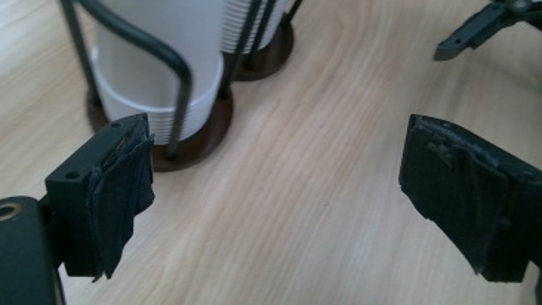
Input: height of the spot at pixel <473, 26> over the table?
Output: 11.3 centimetres
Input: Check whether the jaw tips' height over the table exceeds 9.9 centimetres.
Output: yes
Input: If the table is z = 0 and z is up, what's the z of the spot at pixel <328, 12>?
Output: 0.0 centimetres
